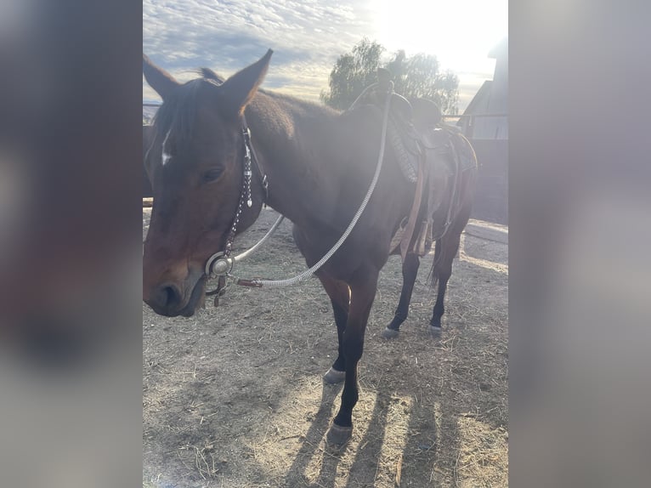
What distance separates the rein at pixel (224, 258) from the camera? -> 1109 millimetres
